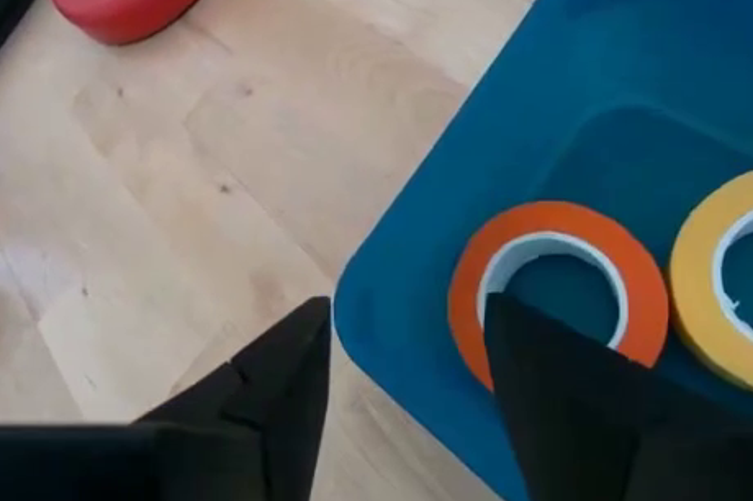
As viewed by the camera, the gripper fingers sit, relative to the blue tray located at (486, 172), on the left.
For the blue tray located at (486, 172) to end up where the orange tape roll located at (560, 290) is, the camera-frame move is 3 centimetres to the right, 4 centimetres down and 1 centimetre forward.
